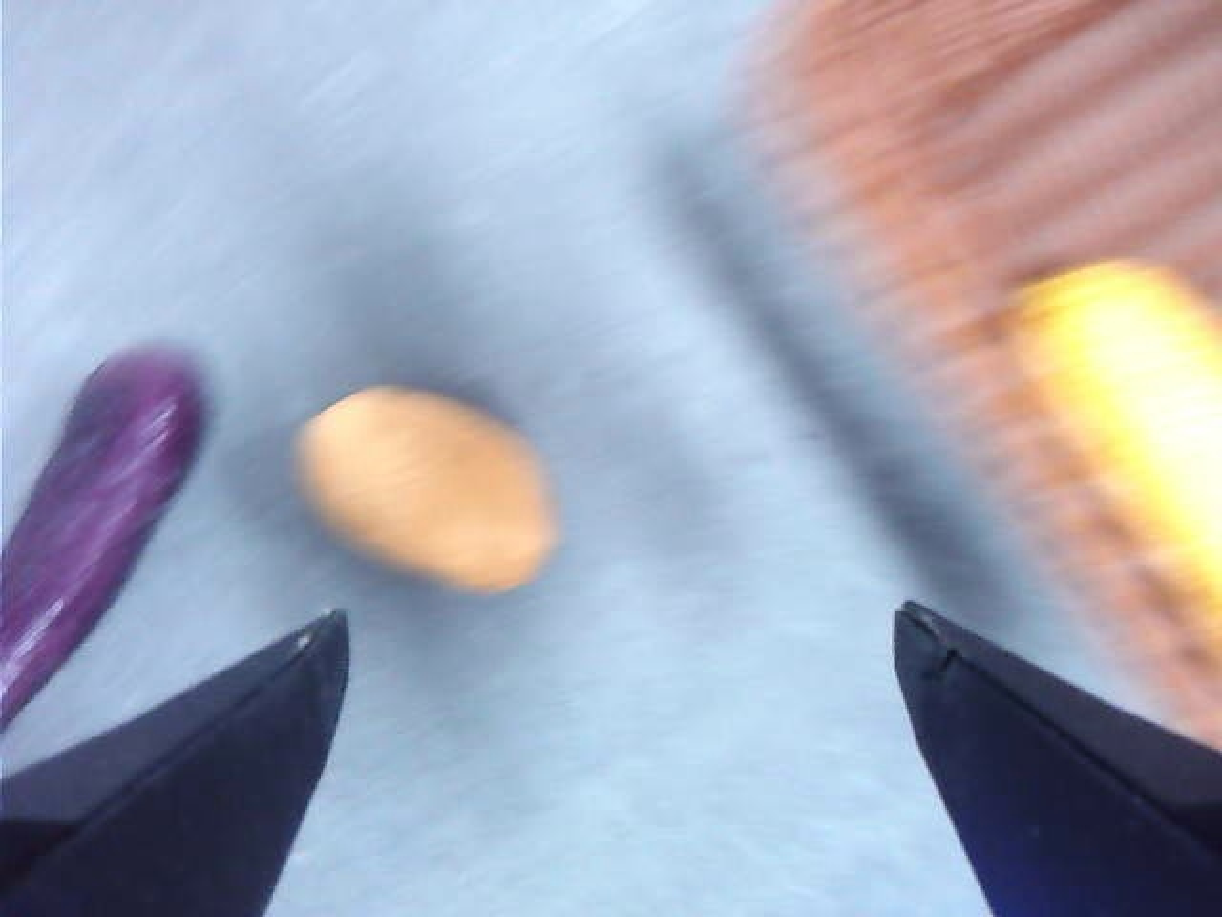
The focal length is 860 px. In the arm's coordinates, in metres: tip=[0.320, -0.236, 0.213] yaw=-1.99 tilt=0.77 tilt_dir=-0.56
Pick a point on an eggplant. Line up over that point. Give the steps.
Eggplant: at (96, 507)
Spot straight below the gripper: (554, 746)
Error right in the image ~ -0.154 m
Error up in the image ~ 0.073 m
Image right, in the arm's axes = (cos(yaw), sin(yaw)) = (cos(-1.99), sin(-1.99)) = (-0.407, -0.913)
Image up, in the arm's axes = (-sin(yaw), cos(yaw)) = (0.913, -0.407)
Move = error right * image right + error up * image up = -0.154 * (-0.407, -0.913) + 0.073 * (0.913, -0.407) = (0.129, 0.111) m
Target = tip + move = (0.320, -0.236) + (0.129, 0.111) = (0.449, -0.125) m
Distance to move = sqrt(0.129**2 + 0.111**2) = 0.170 m
Lined up to begin with (within 0.02 m)? 0.170 >= 0.02, so no
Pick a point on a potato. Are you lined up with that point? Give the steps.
Potato: at (428, 486)
Spot straight below the gripper: (554, 746)
Error right in the image ~ -0.046 m
Error up in the image ~ 0.076 m
Image right, in the arm's axes = (cos(yaw), sin(yaw)) = (cos(-1.99), sin(-1.99)) = (-0.407, -0.913)
Image up, in the arm's axes = (-sin(yaw), cos(yaw)) = (0.913, -0.407)
Move = error right * image right + error up * image up = -0.046 * (-0.407, -0.913) + 0.076 * (0.913, -0.407) = (0.088, 0.011) m
Target = tip + move = (0.320, -0.236) + (0.088, 0.011) = (0.408, -0.225) m
Distance to move = sqrt(0.088**2 + 0.011**2) = 0.089 m
Lined up (within 0.02 m)? 0.089 >= 0.02, so no
